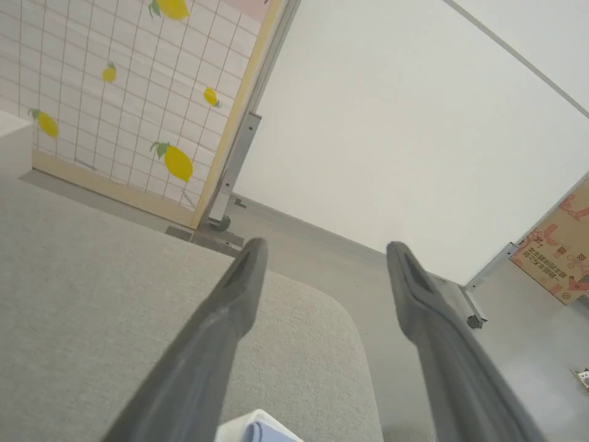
Along the viewing direction, how far away is point (290, 300)? Answer in mm. Tell me briefly.
=> 427 mm, roughly.
More than 800 mm between the camera and point (443, 282)?
=> Yep
I want to know how far point (529, 231) is from the camera. Answer in mm. Tell me briefly.
=> Point (529, 231) sits about 1154 mm away.
